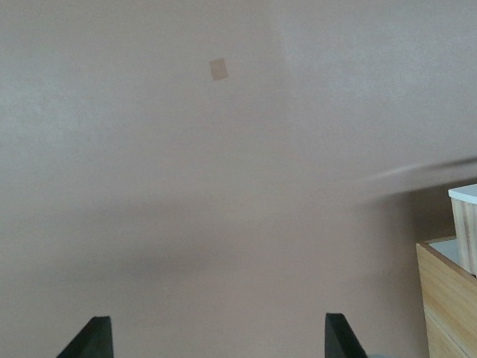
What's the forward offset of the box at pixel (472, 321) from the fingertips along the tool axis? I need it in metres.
Estimated 0.260m.
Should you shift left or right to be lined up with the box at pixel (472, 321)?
Right, no doubt.
